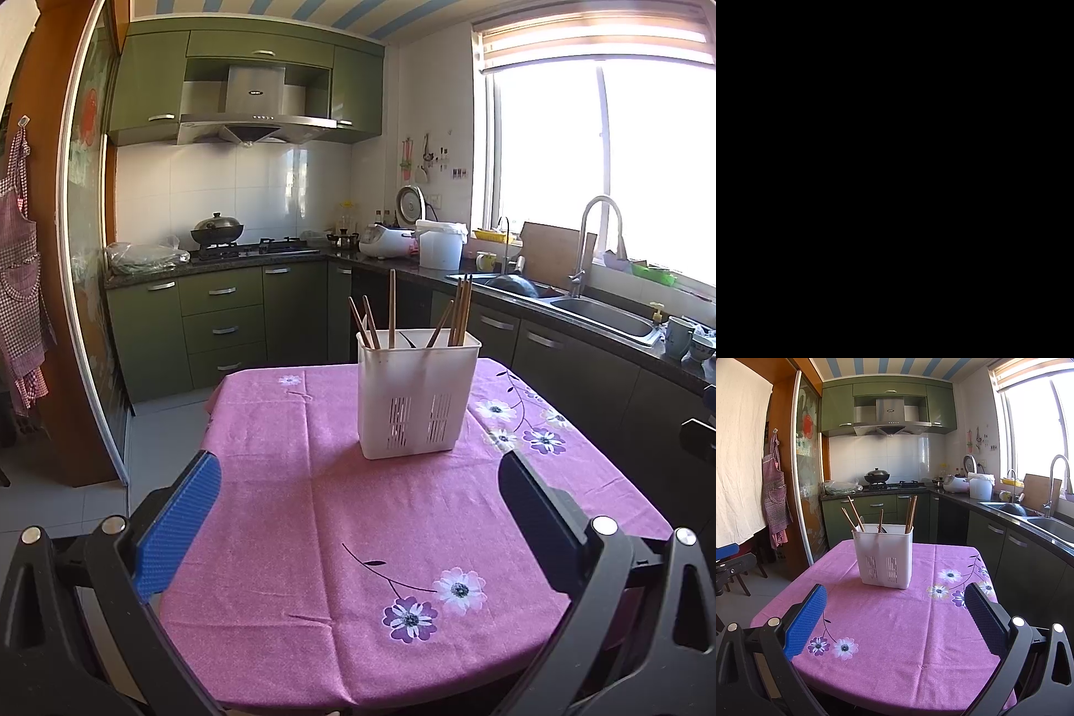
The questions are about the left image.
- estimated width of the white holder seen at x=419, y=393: 13.9 centimetres
